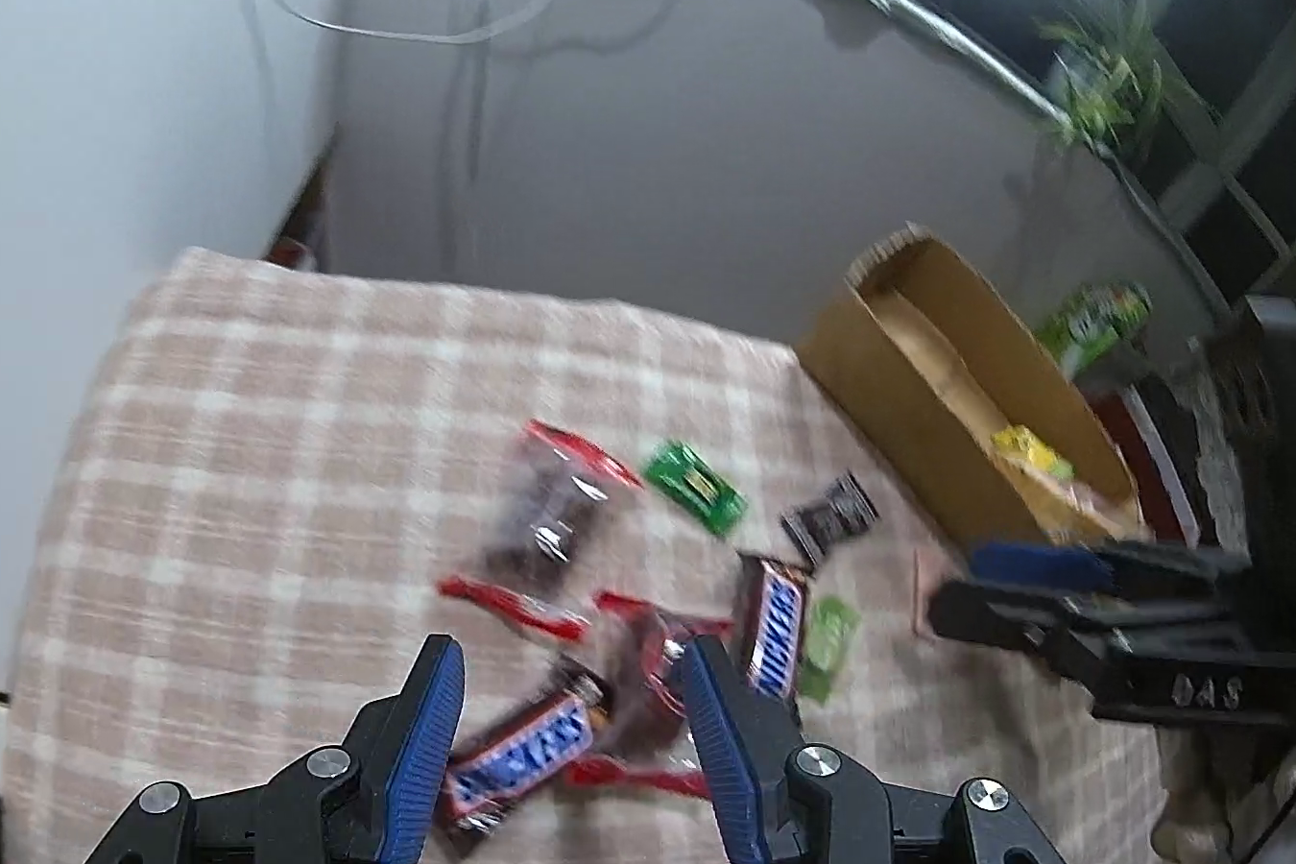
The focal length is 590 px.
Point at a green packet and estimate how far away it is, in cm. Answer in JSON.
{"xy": [678, 471], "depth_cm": 25.0}
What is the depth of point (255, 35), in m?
0.26
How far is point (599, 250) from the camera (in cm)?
70.6
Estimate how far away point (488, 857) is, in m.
0.17
